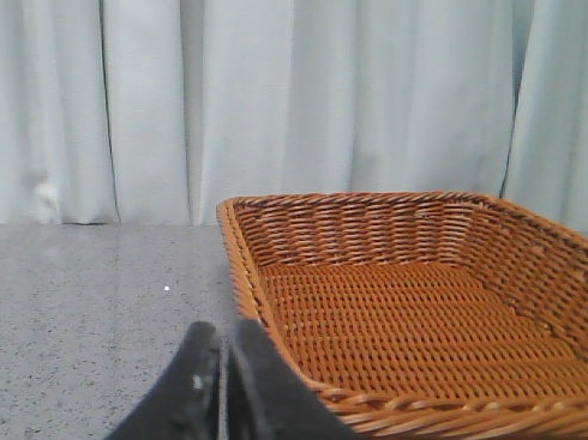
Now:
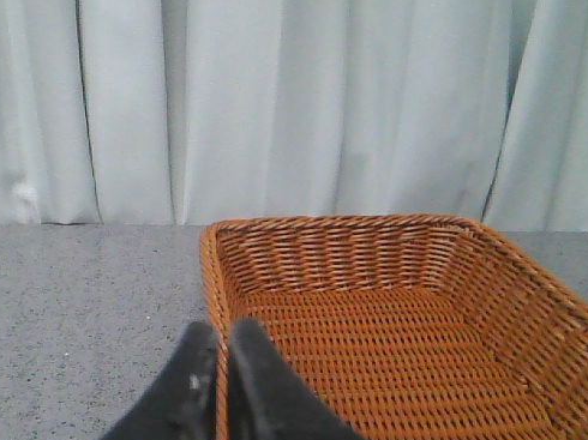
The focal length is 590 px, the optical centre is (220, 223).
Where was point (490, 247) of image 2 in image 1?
[504, 215]
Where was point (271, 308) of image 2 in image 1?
[289, 277]
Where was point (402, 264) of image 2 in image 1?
[418, 240]
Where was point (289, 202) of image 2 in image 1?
hidden
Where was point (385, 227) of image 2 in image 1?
[400, 203]
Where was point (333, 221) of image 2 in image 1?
[347, 197]
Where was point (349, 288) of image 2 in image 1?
[366, 262]
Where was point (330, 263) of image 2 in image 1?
[346, 238]
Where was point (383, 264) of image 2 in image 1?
[399, 240]
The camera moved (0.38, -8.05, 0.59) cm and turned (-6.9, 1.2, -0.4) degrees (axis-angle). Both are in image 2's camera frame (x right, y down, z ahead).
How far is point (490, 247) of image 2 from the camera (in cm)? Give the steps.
In image 1: (504, 215)
Lens distortion: small
With the camera's turn undone = (504, 215) rotated by (6.9, -1.2, 0.4) degrees = (492, 146)
Disparity in y = 146 − 247 = -101 px
Pixels from centre = 146 − 223 = -77 px
Depth = (focal length × move down − pixels from centre × move ahead) / disparity = (590 × (-8.05) − (-77) × 0.59) / (-101) = (-4749.5 − (-45.43)) / (-101) = -4704.07 / (-101) = 46.6 cm
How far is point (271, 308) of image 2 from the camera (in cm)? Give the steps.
In image 1: (289, 277)
Lens distortion: small
With the camera's turn undone = (289, 277) rotated by (6.9, -1.2, 0.4) degrees = (276, 206)
Disparity in y = 206 − 308 = -102 px
Pixels from centre = 206 − 223 = -17 px
Depth = (focal length × move down − pixels from centre × move ahead) / disparity = (590 × (-8.05) − (-17) × 0.59) / (-102) = (-4749.5 − (-10.03)) / (-102) = -4739.47 / (-102) = 46.5 cm
